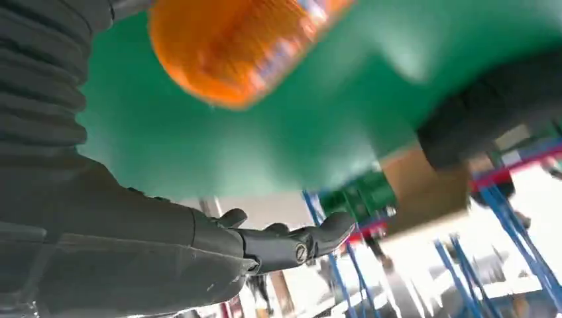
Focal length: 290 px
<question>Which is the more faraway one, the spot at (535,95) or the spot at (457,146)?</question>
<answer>The spot at (457,146).</answer>
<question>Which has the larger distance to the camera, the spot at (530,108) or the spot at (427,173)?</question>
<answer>The spot at (427,173).</answer>
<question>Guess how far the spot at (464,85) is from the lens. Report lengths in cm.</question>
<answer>About 49.3 cm.</answer>
